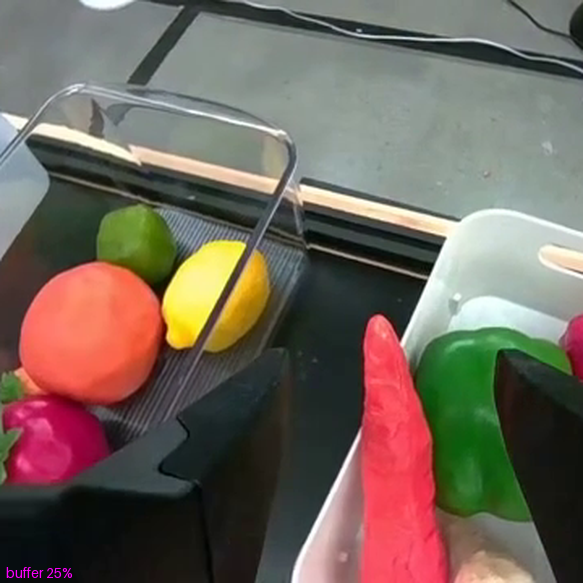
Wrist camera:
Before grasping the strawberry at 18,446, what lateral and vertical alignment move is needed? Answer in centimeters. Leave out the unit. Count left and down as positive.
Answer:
[+16.8, +9.8]
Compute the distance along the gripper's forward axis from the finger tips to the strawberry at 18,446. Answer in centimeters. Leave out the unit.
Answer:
10.6
